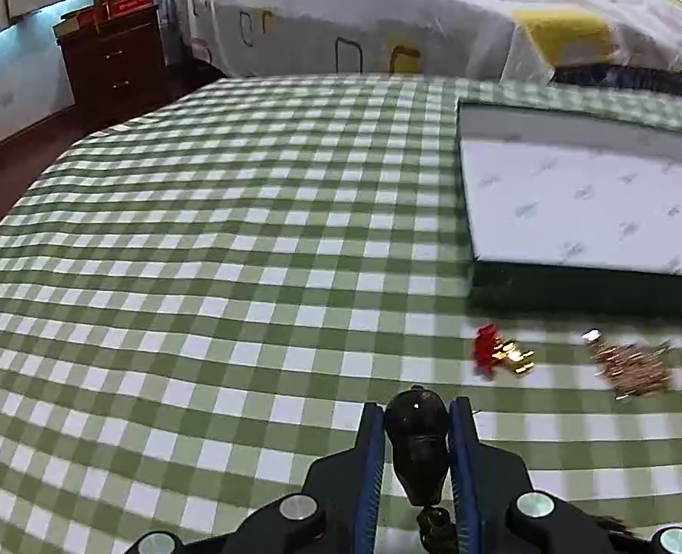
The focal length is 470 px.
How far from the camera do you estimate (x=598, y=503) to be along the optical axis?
0.512ft

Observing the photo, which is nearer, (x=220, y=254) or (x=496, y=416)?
(x=496, y=416)

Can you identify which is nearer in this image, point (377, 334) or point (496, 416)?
point (496, 416)

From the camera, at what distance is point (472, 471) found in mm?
85

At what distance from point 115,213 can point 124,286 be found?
99 millimetres

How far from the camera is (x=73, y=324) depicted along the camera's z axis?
0.263 meters

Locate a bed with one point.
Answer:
[450,10]

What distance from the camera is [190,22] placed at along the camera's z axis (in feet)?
5.577

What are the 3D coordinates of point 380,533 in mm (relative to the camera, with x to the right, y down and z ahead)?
(12, 99, 162)

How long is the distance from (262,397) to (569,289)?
16.2cm

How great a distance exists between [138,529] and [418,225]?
239 mm

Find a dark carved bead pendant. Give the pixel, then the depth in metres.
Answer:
(420, 449), 0.110 metres

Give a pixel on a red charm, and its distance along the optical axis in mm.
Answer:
[496, 354], 215 mm

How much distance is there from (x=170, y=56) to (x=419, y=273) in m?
2.308

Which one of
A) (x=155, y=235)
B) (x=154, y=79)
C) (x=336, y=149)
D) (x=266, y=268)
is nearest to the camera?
(x=266, y=268)

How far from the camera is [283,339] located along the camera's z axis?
0.788ft

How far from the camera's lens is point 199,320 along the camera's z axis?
25.4 centimetres

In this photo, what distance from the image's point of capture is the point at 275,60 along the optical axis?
1.169 metres

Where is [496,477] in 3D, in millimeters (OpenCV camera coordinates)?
(30, 40, 83)

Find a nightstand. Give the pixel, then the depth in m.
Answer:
(114, 56), 1.718 m

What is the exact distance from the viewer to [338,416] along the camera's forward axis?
204mm
